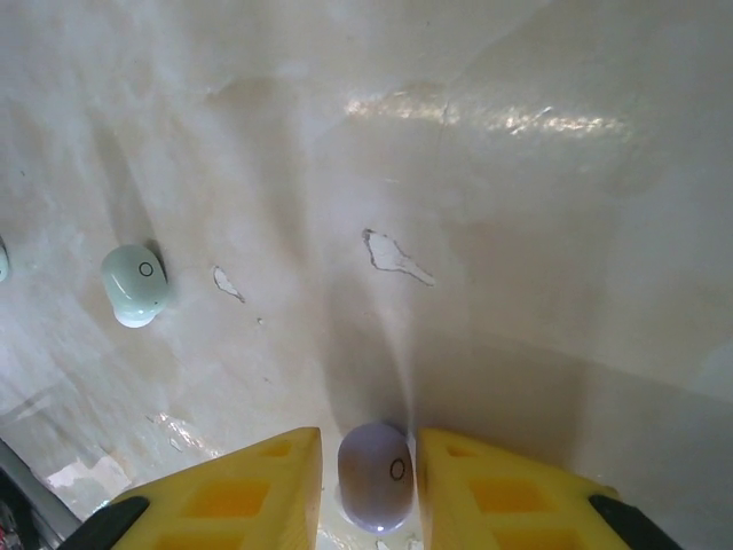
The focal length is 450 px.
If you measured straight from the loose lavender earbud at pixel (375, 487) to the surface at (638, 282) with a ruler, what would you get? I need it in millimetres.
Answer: 59 millimeters
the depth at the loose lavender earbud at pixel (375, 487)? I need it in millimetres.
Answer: 86 millimeters
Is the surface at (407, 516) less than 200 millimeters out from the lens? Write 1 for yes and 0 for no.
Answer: 1
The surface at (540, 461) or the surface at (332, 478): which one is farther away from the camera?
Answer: the surface at (332, 478)
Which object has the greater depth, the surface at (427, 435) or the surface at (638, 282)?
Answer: the surface at (427, 435)
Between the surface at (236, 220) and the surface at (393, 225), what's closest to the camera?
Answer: the surface at (393, 225)
